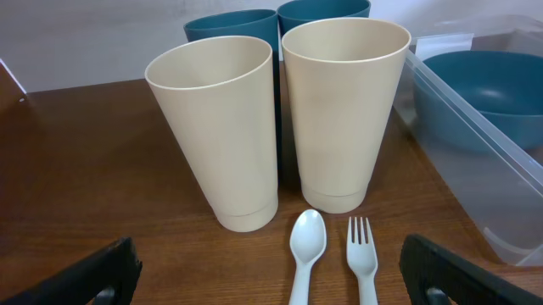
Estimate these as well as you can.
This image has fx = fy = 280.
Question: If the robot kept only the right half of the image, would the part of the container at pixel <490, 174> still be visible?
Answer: yes

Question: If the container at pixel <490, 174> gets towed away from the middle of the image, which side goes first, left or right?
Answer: right

